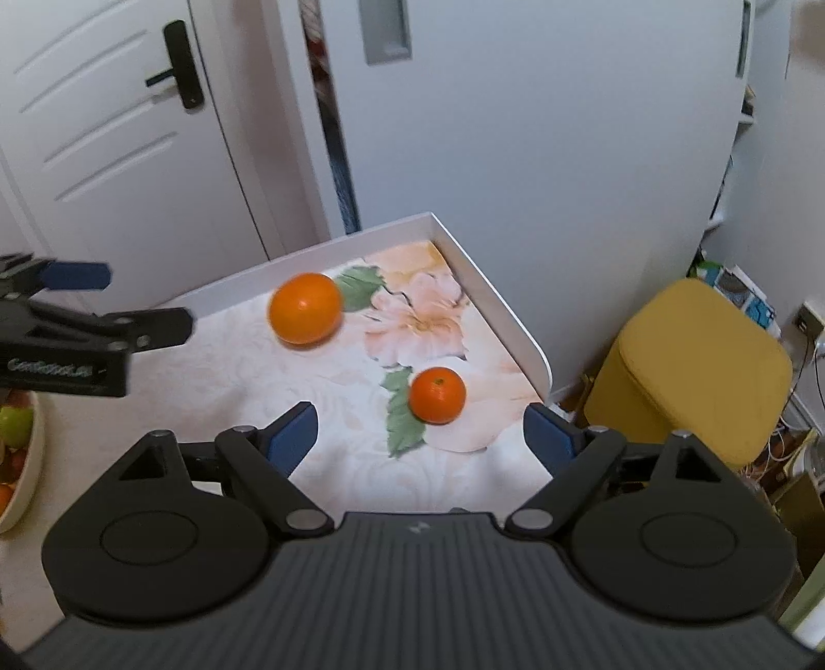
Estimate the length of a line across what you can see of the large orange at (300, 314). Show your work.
Physical size ~ 6.2 cm
Edges: (272, 329), (341, 294)
Size in pixels = sqrt((341 - 272)**2 + (329 - 294)**2) = 77 px
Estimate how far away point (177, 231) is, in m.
1.075
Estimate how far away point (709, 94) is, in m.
0.496
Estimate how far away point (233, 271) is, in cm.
127.4
